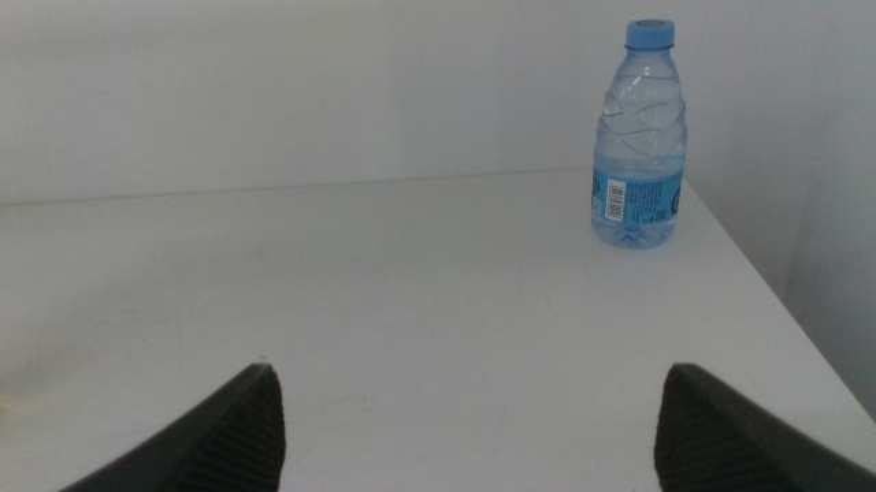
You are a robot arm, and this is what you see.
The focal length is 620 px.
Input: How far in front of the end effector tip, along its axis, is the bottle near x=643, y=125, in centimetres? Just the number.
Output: 33.6
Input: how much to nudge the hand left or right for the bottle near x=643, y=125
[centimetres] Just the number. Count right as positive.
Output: 13.6
